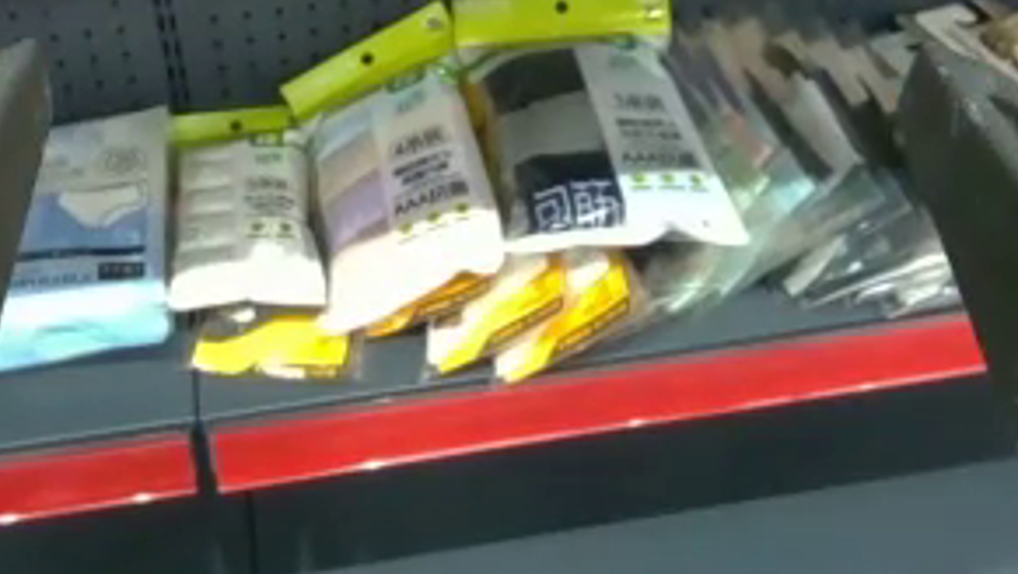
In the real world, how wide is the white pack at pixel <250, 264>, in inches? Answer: The real-world width of the white pack at pixel <250, 264> is close to 3.4 inches.
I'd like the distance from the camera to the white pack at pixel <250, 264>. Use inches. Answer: Relative to the camera, the white pack at pixel <250, 264> sits at a depth of 28.7 inches.
